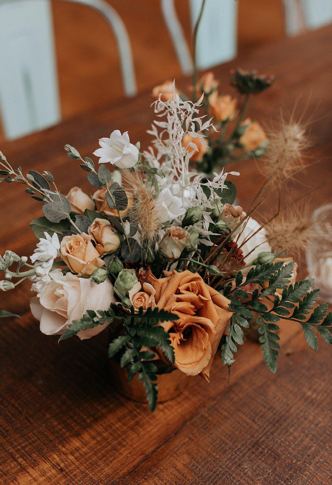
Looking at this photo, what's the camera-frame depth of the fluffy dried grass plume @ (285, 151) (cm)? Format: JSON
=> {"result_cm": 80.4}
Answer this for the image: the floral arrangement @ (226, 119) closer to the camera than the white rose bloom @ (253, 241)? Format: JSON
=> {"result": false}
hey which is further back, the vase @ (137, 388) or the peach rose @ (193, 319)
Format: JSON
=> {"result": "vase"}
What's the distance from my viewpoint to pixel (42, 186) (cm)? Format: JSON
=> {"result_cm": 76.4}
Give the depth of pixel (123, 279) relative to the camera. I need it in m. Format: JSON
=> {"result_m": 0.727}
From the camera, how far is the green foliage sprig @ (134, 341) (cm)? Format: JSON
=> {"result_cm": 69.9}
